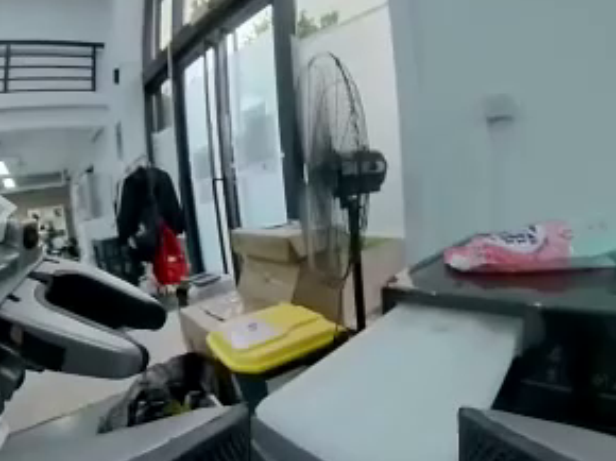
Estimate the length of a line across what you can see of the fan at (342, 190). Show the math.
True size ≈ 25.8 cm
Endpoints: (304, 191), (376, 190)
Apparent size = √((376 - 304)² + (191 - 190)²) = 72 px
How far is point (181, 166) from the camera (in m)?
2.886
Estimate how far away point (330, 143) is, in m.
1.047
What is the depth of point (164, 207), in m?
2.776
